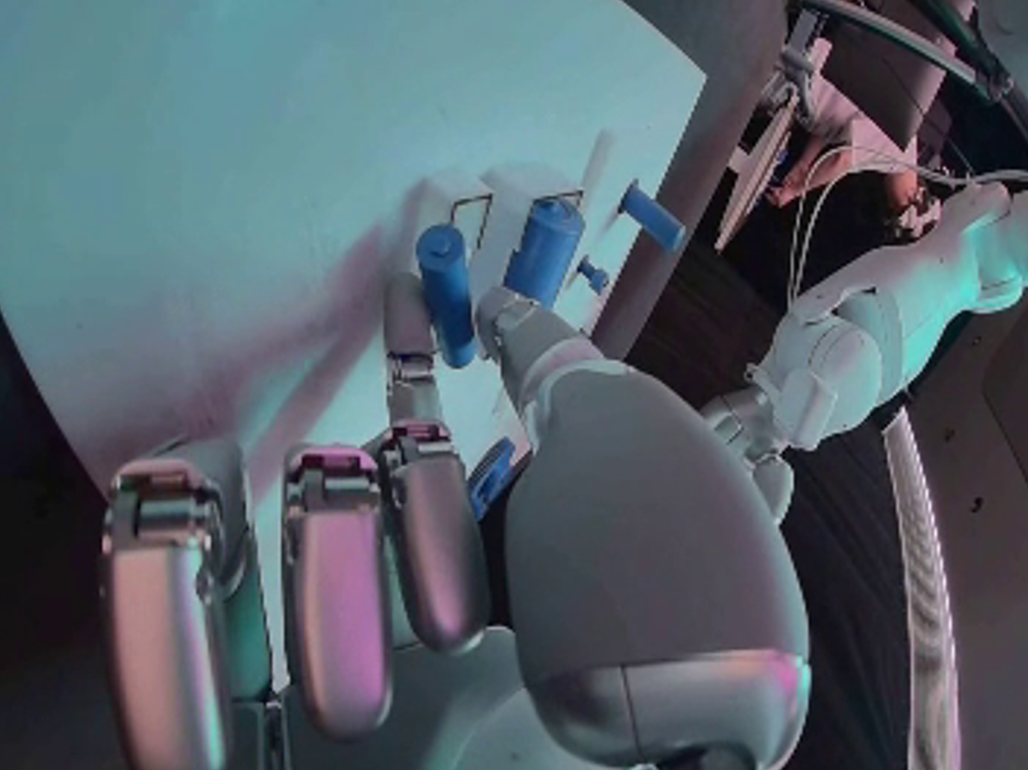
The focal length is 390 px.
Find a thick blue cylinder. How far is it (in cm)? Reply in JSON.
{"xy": [537, 267], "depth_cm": 14.8}
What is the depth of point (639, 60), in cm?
16.2
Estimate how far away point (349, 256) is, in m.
0.110
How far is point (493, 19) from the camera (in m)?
0.095
